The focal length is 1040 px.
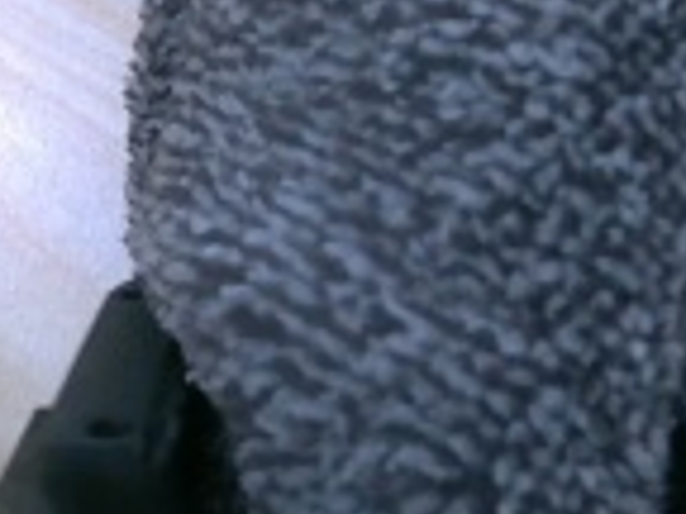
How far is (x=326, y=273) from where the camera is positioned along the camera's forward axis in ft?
0.244

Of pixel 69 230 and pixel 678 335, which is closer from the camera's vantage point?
pixel 678 335

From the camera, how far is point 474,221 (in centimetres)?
7.4

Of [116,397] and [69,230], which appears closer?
[116,397]

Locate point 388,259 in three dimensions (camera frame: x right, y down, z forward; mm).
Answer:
(3, 0, 74)

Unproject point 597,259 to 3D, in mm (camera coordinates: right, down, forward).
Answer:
(18, 0, 75)

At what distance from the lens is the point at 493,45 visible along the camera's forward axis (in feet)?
0.244

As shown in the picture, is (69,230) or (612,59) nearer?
(612,59)

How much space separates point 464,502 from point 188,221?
2.9 centimetres

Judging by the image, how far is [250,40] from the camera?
0.081 meters

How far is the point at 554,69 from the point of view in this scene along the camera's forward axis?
0.074 metres

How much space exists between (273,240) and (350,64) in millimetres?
14

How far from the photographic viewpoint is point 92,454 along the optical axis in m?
0.072

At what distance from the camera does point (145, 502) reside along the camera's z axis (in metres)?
0.073

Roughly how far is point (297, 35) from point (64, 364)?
0.070 metres

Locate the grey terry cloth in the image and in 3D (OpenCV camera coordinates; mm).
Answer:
(502, 116), at (11, -10, 74)

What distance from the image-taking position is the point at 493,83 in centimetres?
7.4
